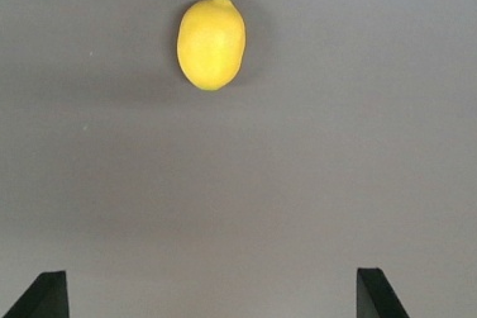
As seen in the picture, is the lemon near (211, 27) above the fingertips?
Yes
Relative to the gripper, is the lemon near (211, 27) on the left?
Yes
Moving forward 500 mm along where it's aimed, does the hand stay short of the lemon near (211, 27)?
No
